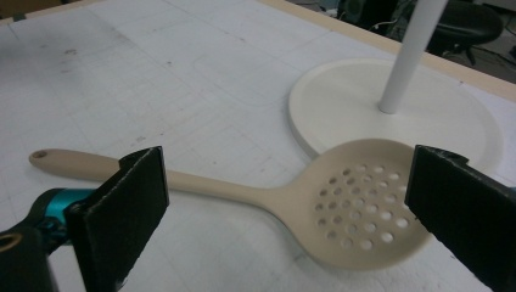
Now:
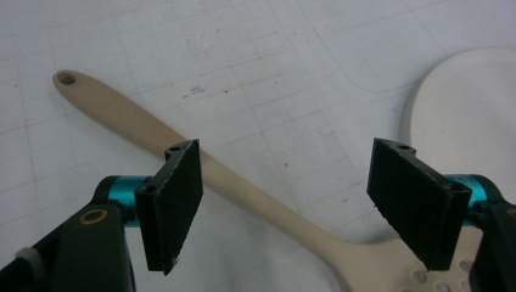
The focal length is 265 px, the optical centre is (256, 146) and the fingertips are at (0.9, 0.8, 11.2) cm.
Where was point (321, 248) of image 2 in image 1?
[253, 199]
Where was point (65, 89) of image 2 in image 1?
[39, 161]
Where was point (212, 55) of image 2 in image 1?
[147, 117]
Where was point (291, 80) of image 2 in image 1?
[206, 115]
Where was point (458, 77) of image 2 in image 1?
[311, 80]
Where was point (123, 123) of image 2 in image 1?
[88, 168]
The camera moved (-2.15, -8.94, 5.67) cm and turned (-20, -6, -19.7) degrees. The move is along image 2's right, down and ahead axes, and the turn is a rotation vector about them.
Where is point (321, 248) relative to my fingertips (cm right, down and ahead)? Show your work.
In image 1: (253, 199)
Lens distortion: small
With the camera's turn undone = (253, 199) rotated by (20, 6, 19.7) degrees = (279, 108)
Parallax in y = 108 - 248 = -140 px
Pixels from centre = 108 - 146 = -38 px
Depth = (focal length * move down - pixels from centre * move ahead) / parallax = (265 * (-8.94) - (-38) * 5.67) / (-140) = (-2369.1 - (-215.46)) / (-140) = -2153.64 / (-140) = 15.4 cm
Right of the camera = (x - centre x) * depth / focal length = (321 - 256) * 15.4 / 265 = 3.8 cm
Down from the camera = (y - centre y) * depth / focal length = (248 - 146) * 15.4 / 265 = 5.9 cm
Offset = (right, down, depth) - fingertips = (3.8, 5.9, 15.4) - (0.9, 0.8, 11.2) = (2.9, 5.1, 4.2) cm
Is that point where the fingertips would close? no
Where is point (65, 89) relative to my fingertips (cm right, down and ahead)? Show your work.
In image 1: (39, 161)
Lens distortion: small
With the camera's turn undone = (39, 161) rotated by (20, 6, 19.7) degrees = (88, -2)
Parallax in y = -2 - 89 = -91 px
Pixels from centre = -2 - 146 = -148 px
Depth = (focal length * move down - pixels from centre * move ahead) / parallax = (265 * (-8.94) - (-148) * 5.67) / (-91) = (-2369.1 - (-839.16)) / (-91) = -1529.94 / (-91) = 16.8 cm
Right of the camera ≈ -12.3 cm
Down from the camera ≈ -3.7 cm
Offset = (right, down, depth) - fingertips = (-12.3, -3.7, 16.8) - (0.9, 0.8, 11.2) = (-13.2, -4.5, 5.6) cm
Is that point where the fingertips would close? no
